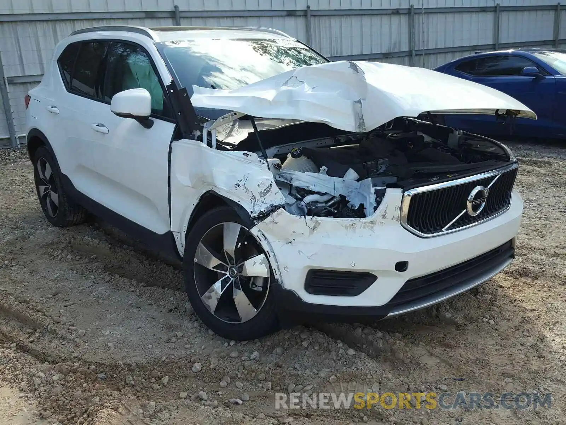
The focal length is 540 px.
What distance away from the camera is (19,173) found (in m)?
7.91

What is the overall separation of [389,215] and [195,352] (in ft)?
4.58

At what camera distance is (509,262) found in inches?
134

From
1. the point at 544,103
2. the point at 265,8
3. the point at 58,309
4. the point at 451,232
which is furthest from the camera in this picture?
the point at 265,8

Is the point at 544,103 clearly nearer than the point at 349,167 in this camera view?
No

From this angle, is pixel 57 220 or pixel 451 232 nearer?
pixel 451 232

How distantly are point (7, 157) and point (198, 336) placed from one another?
7075 millimetres

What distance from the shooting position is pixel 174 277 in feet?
13.9

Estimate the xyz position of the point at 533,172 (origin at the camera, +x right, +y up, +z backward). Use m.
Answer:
(3.15, 0.50, -6.79)

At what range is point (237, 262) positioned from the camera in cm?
304

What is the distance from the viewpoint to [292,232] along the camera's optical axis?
2754mm

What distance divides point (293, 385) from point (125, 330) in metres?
1.26

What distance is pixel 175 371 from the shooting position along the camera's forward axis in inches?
118

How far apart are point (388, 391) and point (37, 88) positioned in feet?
14.5

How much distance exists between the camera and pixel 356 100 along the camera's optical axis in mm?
2834

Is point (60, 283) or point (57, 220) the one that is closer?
point (60, 283)

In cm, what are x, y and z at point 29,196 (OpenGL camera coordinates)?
(-315, 20, -670)

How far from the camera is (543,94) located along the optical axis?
7918mm

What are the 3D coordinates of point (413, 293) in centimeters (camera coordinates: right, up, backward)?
(69, -43, -287)

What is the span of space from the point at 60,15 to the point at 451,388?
907cm

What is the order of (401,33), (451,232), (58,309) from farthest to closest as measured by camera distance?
(401,33), (58,309), (451,232)

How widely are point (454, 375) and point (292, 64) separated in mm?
2604

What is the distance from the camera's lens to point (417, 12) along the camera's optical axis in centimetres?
1355
